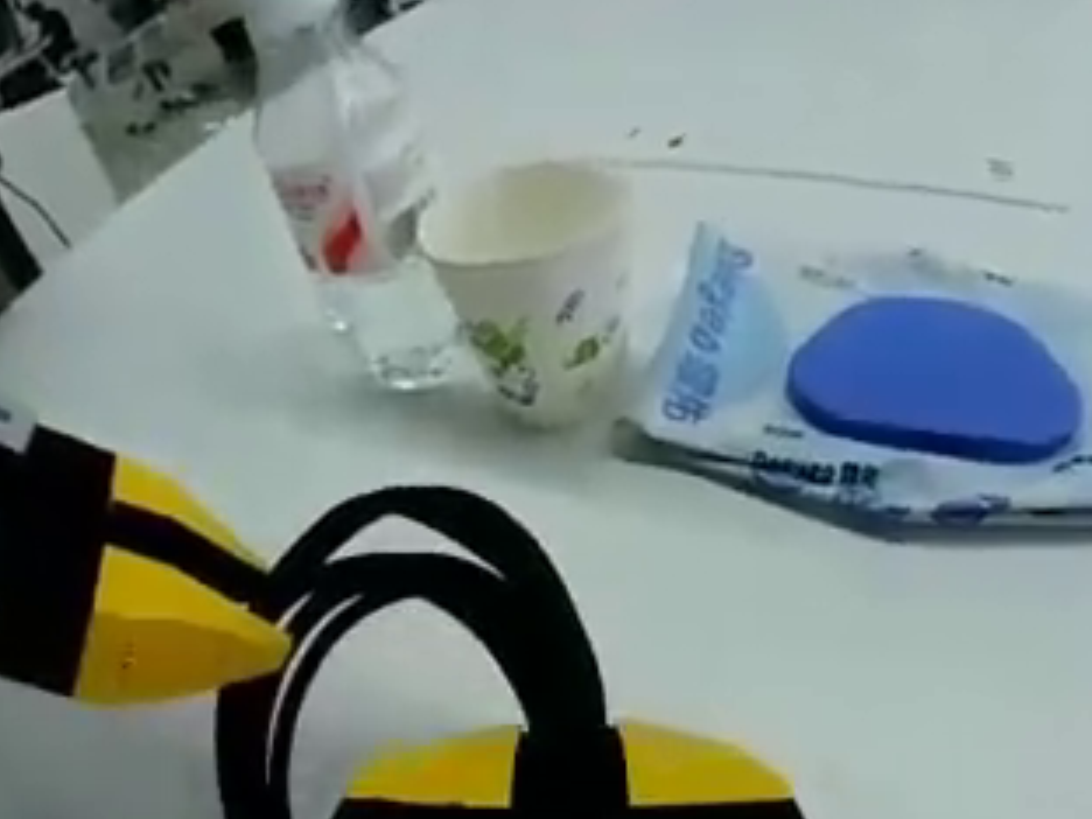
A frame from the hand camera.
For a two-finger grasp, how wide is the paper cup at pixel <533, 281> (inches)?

roughly 2.4 in

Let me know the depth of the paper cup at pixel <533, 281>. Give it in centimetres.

It's 22.7 cm away.

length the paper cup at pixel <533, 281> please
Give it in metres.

That's around 0.093 m.

